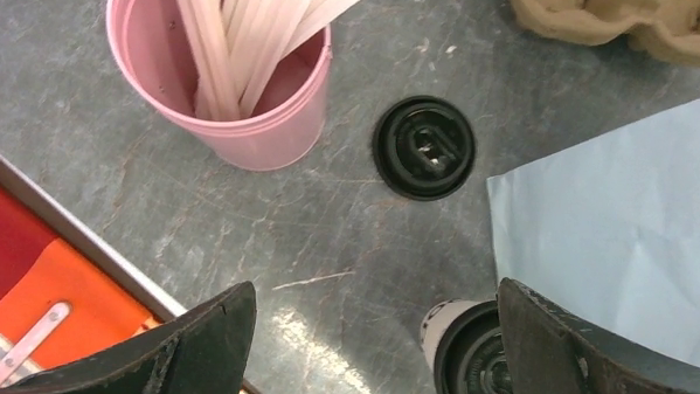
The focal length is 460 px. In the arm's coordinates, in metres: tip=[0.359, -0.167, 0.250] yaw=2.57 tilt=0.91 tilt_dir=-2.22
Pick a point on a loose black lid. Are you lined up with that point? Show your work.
Loose black lid: pixel (424, 146)
Spot straight below the gripper: (353, 262)
Gap right in the picture ≈ 0.060 m
Gap up in the picture ≈ 0.096 m
Picture right, in the arm's axes = (cos(yaw), sin(yaw)) = (cos(2.57), sin(2.57)) = (-0.841, 0.541)
Picture up, in the arm's axes = (-sin(yaw), cos(yaw)) = (-0.541, -0.841)
Move = gap right * picture right + gap up * picture up = 0.060 * (-0.841, 0.541) + 0.096 * (-0.541, -0.841) = (-0.102, -0.048) m
New position = tip + move = (0.359, -0.167) + (-0.102, -0.048) = (0.257, -0.215) m
Length of the move = sqrt((-0.102)^2 + (-0.048)^2) = 0.113 m
Lined up (within 0.02 m)? 0.113 >= 0.02, so no
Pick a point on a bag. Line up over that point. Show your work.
Bag: pixel (631, 230)
Spot straight below the gripper: (353, 262)
Gap right in the picture ≈ 0.127 m
Gap up in the picture ≈ 0.020 m
Picture right, in the arm's axes = (cos(yaw), sin(yaw)) = (cos(2.57), sin(2.57)) = (-0.841, 0.541)
Picture up, in the arm's axes = (-sin(yaw), cos(yaw)) = (-0.541, -0.841)
Move = gap right * picture right + gap up * picture up = 0.127 * (-0.841, 0.541) + 0.020 * (-0.541, -0.841) = (-0.118, 0.052) m
New position = tip + move = (0.359, -0.167) + (-0.118, 0.052) = (0.241, -0.115) m
Length of the move = sqrt((-0.118)^2 + 0.052^2) = 0.129 m
Lined up to begin with (within 0.02 m)? 0.129 >= 0.02, so no
